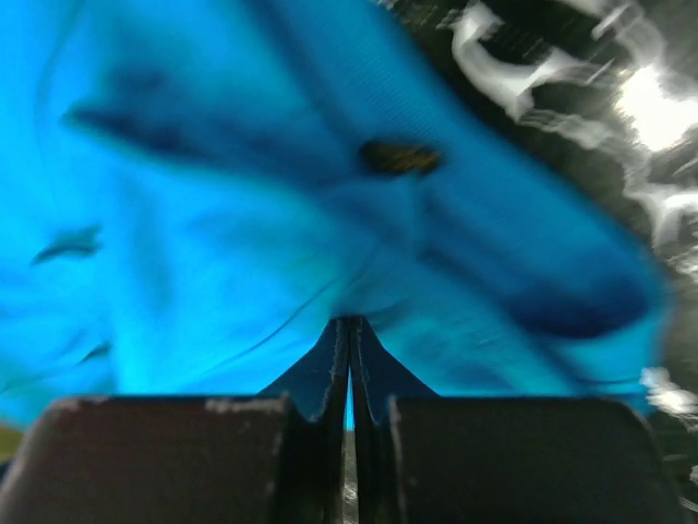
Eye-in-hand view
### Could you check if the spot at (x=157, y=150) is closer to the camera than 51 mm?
No.

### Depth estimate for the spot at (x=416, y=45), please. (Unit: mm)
88

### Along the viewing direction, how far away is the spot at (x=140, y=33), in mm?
93

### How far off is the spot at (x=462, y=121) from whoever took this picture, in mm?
93

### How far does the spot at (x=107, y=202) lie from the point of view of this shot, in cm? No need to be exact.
12

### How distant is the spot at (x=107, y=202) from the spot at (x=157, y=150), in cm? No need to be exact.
3

